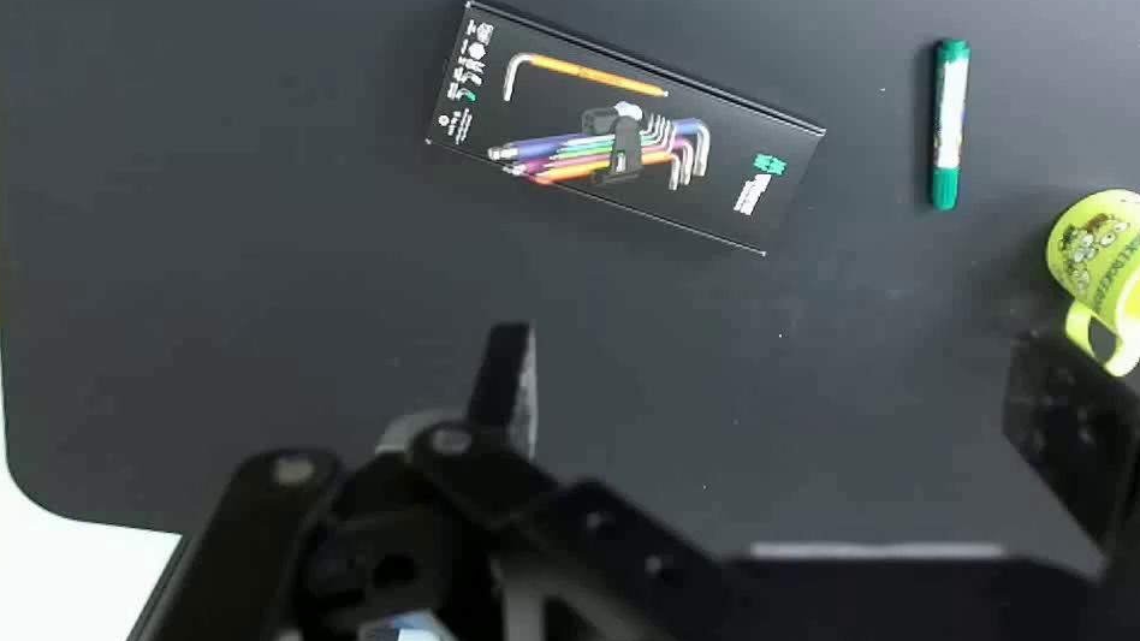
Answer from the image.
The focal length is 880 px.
is the black box located at x=592, y=123 less than 6 cm across
(Y/N)
N
Is the green marker located at x=950, y=48 positioned on the right or on the left of the black box located at x=592, y=123, as seen in the image?
right
